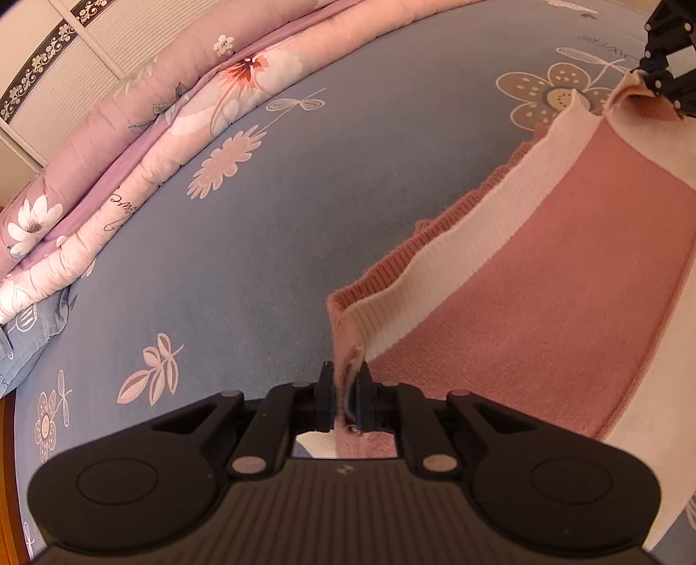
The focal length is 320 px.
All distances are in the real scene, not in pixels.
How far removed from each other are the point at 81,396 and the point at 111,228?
31.8 centimetres

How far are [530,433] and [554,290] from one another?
119 millimetres

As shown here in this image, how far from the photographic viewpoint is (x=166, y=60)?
0.361 metres

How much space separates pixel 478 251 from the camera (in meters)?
0.176

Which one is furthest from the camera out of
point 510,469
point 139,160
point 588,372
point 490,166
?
point 139,160

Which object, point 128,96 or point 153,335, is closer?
point 153,335

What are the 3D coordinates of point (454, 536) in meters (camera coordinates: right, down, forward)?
(0.019, 0.041, 0.042)

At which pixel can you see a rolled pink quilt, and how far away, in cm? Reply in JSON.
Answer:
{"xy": [152, 126], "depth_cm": 42.6}

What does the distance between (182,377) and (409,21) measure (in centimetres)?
68.5

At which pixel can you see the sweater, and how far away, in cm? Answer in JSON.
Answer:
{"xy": [543, 270], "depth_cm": 16.4}

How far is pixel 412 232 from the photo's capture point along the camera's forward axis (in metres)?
0.248

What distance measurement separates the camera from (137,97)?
1.224 feet

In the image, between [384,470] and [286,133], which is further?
[286,133]

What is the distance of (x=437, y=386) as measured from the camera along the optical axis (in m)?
0.156

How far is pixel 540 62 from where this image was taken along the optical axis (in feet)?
0.942

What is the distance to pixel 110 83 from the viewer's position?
122.0 cm

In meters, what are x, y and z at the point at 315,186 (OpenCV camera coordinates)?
(-0.030, -0.109, 0.320)

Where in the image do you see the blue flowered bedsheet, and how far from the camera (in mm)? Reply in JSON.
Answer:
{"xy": [244, 226], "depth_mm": 338}

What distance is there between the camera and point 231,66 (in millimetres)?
420

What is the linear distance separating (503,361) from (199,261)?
322mm
